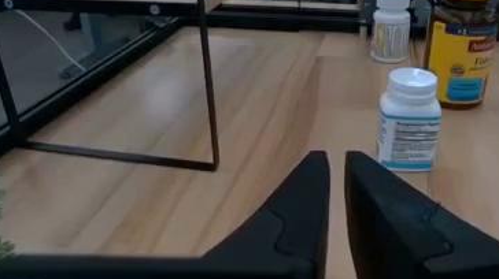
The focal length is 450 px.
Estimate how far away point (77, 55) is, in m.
3.00
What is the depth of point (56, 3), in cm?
34.5
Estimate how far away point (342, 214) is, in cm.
34.2
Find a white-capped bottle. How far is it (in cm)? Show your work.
Location: (410, 123)
Opposite edges: (407, 170), (412, 68)
Span in the image = sqrt((412 - 407)**2 + (170 - 68)**2) = 102 px
Real span ~ 9.0 cm
Distance from the camera = focal length * real span / span in the image = 450 * 9.0 / 102 = 39.7 cm
